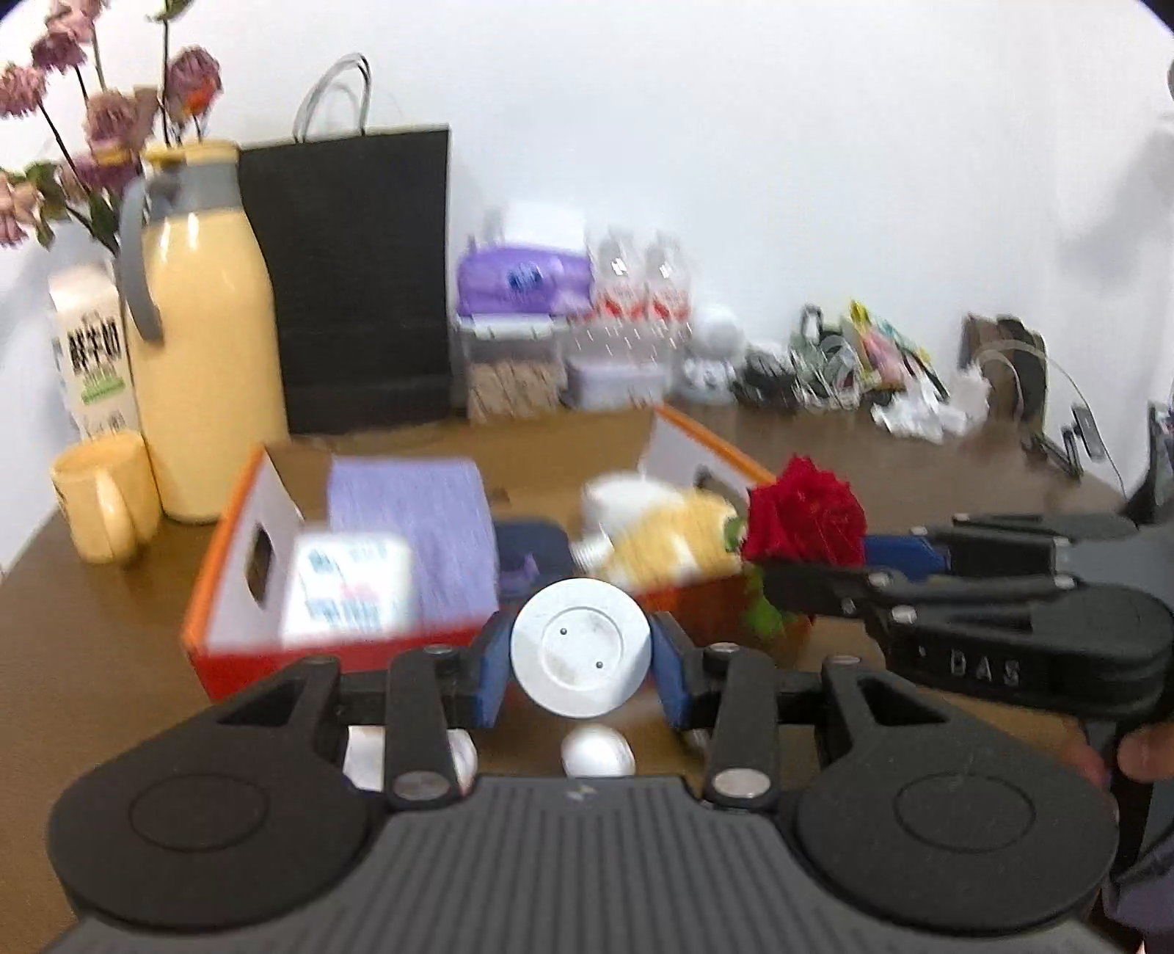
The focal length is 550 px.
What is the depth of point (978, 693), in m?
0.108
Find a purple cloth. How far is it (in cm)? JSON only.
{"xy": [425, 501], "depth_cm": 31.4}
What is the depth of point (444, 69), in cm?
48.9
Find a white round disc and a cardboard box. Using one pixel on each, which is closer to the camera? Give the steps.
White round disc: at (580, 643), depth ~ 14.0 cm
Cardboard box: at (536, 465), depth ~ 44.6 cm
Depths: 14.0 < 44.6
Closer: white round disc
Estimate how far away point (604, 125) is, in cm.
58.2
